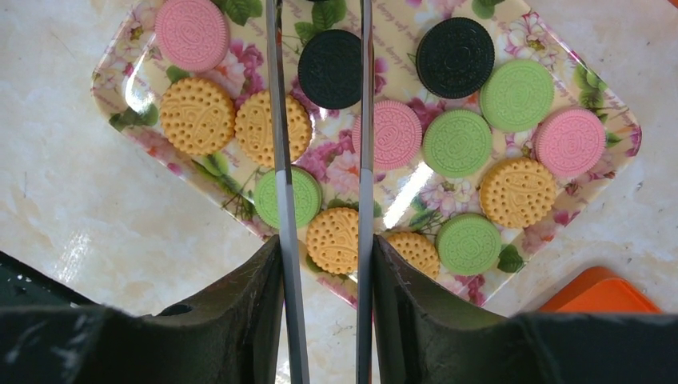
* **end effector lateral offset to the floral tray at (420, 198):** 6 centimeters to the right
* **the pink cookie at (191, 30) horizontal side vs hand:** left
* **fingertip plane to the pink cookie at (191, 30):** 13 centimeters
* **the floral tray approach depth from the fingertips:** 7 centimeters
* **the orange cookie at (253, 120) z-depth:** 22 centimeters
